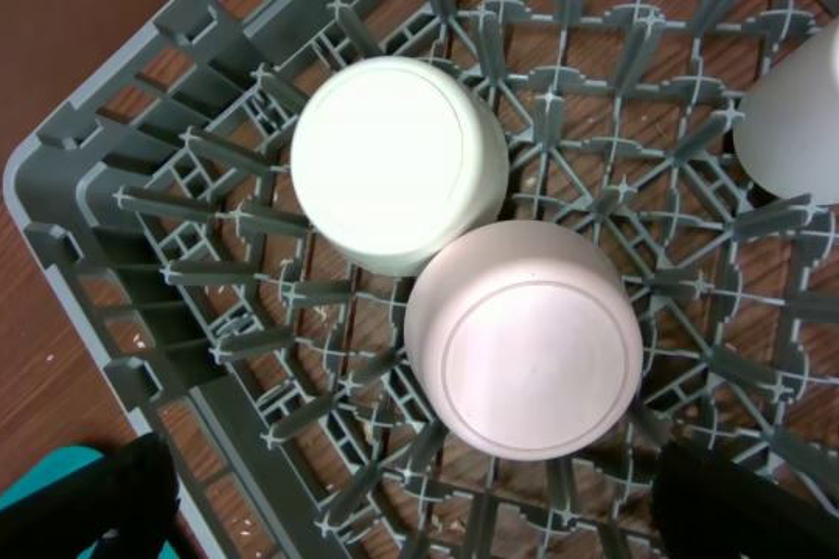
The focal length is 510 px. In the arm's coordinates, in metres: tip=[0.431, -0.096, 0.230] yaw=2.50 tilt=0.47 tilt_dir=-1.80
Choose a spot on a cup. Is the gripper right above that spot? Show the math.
Cup: at (522, 339)
Spot straight below the gripper: (473, 357)
Offset right in the picture ≈ 0.021 m
Offset up in the picture ≈ 0.009 m
Picture right, in the arm's axes = (cos(yaw), sin(yaw)) = (cos(2.50), sin(2.50)) = (-0.801, 0.598)
Picture up, in the arm's axes = (-sin(yaw), cos(yaw)) = (-0.598, -0.801)
Move = offset right * picture right + offset up * picture up = 0.021 * (-0.801, 0.598) + 0.009 * (-0.598, -0.801) = (-0.022, 0.005) m
Target = tip + move = (0.431, -0.096) + (-0.022, 0.005) = (0.409, -0.091) m
Length of the move = sqrt((-0.022)^2 + 0.005^2) = 0.023 m
Lined up (within 0.02 m)? 0.023 >= 0.02, so no
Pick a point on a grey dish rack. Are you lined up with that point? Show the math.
Grey dish rack: at (154, 204)
Spot straight below the gripper: (473, 357)
Offset right in the picture ≈ -0.190 m
Offset up in the picture ≈ 0.078 m
Picture right, in the arm's axes = (cos(yaw), sin(yaw)) = (cos(2.50), sin(2.50)) = (-0.801, 0.598)
Picture up, in the arm's axes = (-sin(yaw), cos(yaw)) = (-0.598, -0.801)
Move = offset right * picture right + offset up * picture up = -0.190 * (-0.801, 0.598) + 0.078 * (-0.598, -0.801) = (0.106, -0.176) m
Target = tip + move = (0.431, -0.096) + (0.106, -0.176) = (0.537, -0.272) m
Length of the move = sqrt(0.106^2 + (-0.176)^2) = 0.205 m
Lined up (within 0.02 m)? 0.205 >= 0.02, so no
